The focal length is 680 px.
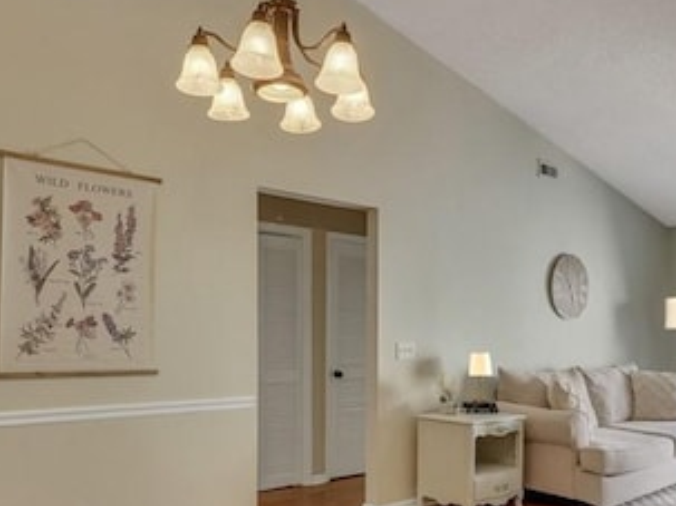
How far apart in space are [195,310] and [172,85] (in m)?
1.17

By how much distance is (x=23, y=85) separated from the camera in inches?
128

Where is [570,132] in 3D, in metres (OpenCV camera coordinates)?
(1.93, -0.97, 5.69)

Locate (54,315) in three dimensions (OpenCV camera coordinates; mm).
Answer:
(-1300, 303, 3205)

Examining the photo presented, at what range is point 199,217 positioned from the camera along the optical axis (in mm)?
3734

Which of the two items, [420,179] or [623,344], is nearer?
[420,179]

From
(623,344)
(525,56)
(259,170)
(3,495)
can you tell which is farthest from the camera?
(623,344)

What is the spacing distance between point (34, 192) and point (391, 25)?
103 inches

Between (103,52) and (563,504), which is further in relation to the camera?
(563,504)

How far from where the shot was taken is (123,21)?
356cm

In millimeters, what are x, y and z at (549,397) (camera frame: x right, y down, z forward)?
(1553, 1066, 4801)

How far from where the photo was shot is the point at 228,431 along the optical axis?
3.73 m

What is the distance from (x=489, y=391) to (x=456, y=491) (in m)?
1.06

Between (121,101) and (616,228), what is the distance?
489 cm

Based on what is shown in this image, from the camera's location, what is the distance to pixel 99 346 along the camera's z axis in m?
3.31

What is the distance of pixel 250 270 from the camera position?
391 centimetres

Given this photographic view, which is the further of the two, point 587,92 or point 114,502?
point 587,92

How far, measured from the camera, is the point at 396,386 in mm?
4532

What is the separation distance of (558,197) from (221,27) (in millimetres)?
3350

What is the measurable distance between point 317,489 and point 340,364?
1056 mm

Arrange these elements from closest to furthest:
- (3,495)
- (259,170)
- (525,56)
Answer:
(3,495) → (259,170) → (525,56)

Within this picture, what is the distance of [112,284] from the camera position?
11.1 feet

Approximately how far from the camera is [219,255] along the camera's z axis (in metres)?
3.79
